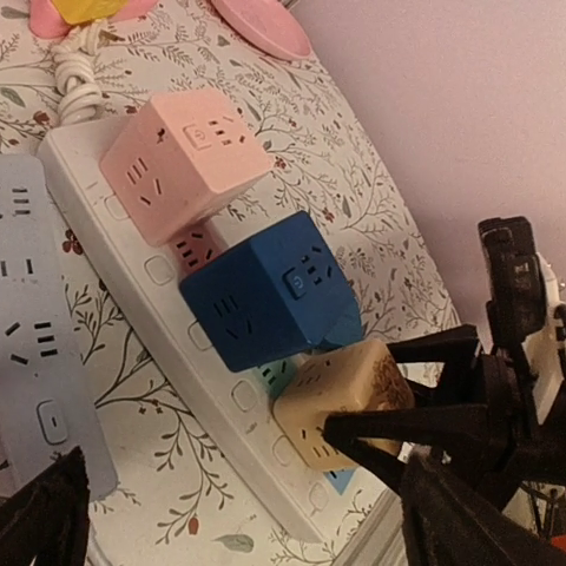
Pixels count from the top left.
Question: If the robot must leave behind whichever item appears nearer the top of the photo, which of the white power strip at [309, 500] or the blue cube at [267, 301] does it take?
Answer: The white power strip

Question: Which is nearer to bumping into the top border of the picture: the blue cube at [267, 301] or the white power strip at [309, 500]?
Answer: The blue cube

